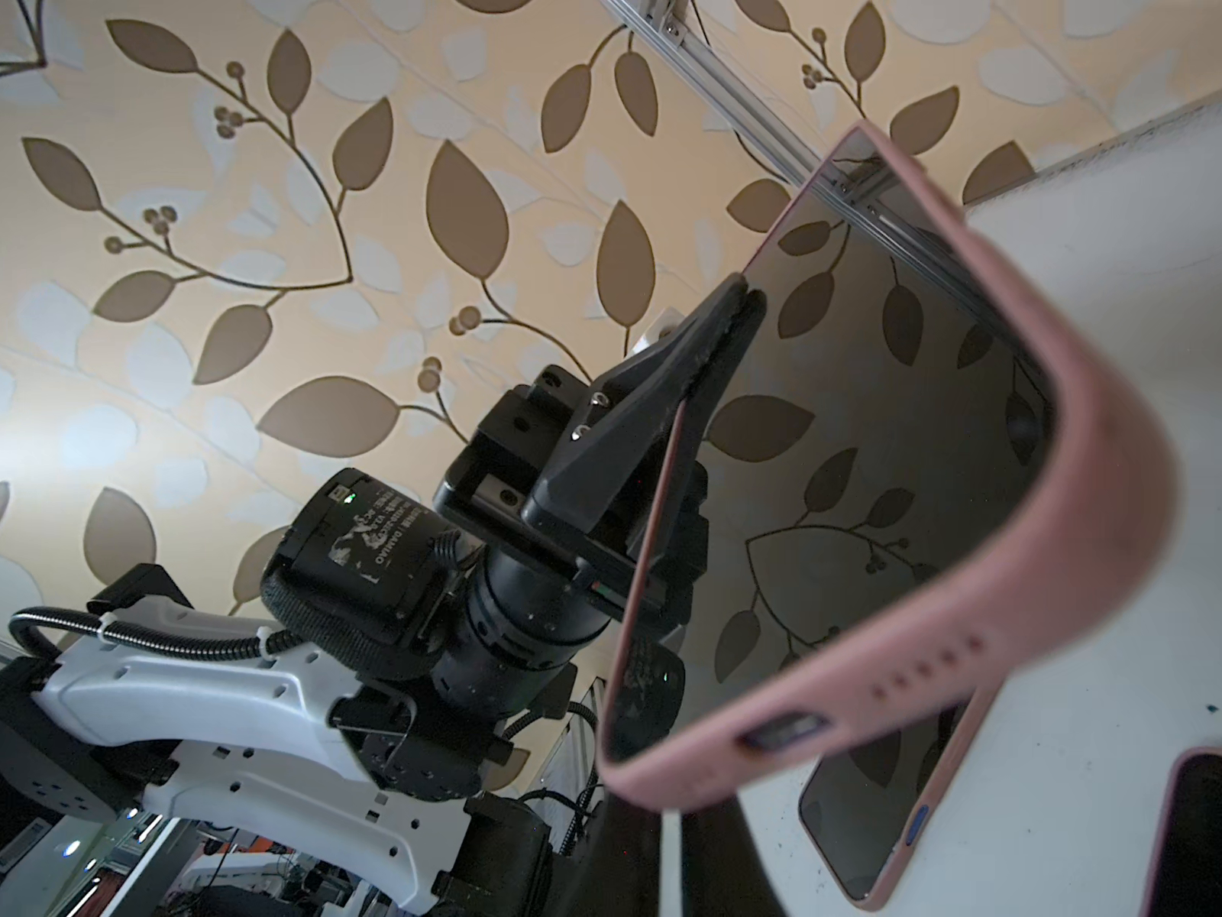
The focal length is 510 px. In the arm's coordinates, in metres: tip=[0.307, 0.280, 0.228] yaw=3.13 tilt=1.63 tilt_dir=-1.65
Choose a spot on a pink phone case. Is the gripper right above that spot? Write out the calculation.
Pink phone case: pixel (950, 762)
Spot straight below the gripper: below the image
Offset right in the image ≈ -0.031 m
Offset up in the image ≈ 0.120 m
Image right, in the arm's axes = (cos(yaw), sin(yaw)) = (cos(3.13), sin(3.13)) = (-1.000, 0.012)
Image up, in the arm's axes = (-sin(yaw), cos(yaw)) = (-0.012, -1.000)
Move = offset right * image right + offset up * image up = -0.031 * (-1.000, 0.012) + 0.120 * (-0.012, -1.000) = (0.030, -0.120) m
Target = tip + move = (0.307, 0.280) + (0.030, -0.120) = (0.337, 0.160) m
Length of the move = sqrt(0.030^2 + (-0.120)^2) = 0.124 m
Lined up (within 0.02 m)? 0.124 >= 0.02, so no
